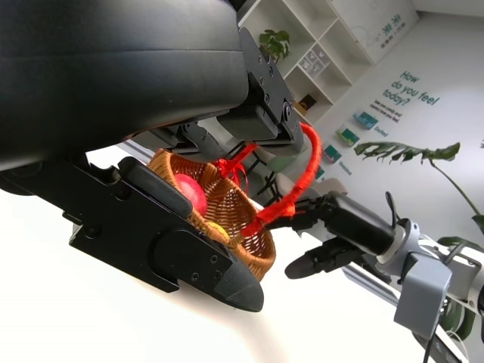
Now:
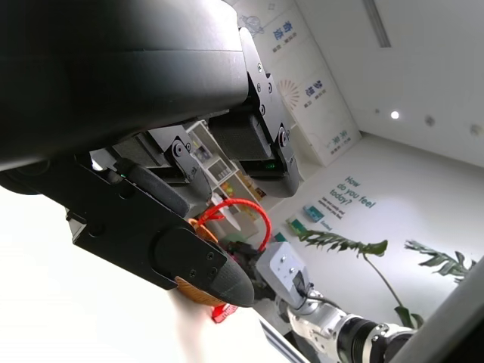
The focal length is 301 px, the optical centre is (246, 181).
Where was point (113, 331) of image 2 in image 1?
[203, 338]
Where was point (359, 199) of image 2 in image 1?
[419, 96]
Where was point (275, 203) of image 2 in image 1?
[322, 114]
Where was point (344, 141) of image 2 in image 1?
[397, 29]
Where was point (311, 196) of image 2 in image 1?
[361, 101]
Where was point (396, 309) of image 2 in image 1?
[474, 218]
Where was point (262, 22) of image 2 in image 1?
out of view
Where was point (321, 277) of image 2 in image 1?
[379, 187]
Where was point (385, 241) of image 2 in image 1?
[457, 144]
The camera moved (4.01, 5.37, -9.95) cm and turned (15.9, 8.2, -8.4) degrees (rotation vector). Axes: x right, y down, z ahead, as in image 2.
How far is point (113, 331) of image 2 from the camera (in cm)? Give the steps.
In image 1: (203, 338)
Lens distortion: small
With the camera's turn undone = (203, 338) rotated by (-15.9, -8.2, 8.4) degrees = (106, 462)
Disparity in y = 462 - 331 = 131 px
Pixels from centre = 462 - 181 = 281 px
Depth = (focal length · move down - pixels from centre · move ahead) / disparity = (301 · 5.37 - 281 · (-9.95)) / 131 = (1616.37 - (-2795.95)) / 131 = 4412.32 / 131 = 33.7 cm
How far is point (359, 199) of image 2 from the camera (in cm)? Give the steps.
In image 1: (419, 96)
Lens distortion: small
With the camera's turn undone = (419, 96) rotated by (-15.9, -8.2, 8.4) degrees = (366, 205)
Disparity in x = 366 - 359 = 7 px, too small to triangulate
Estimated depth ≈ 332.8 cm
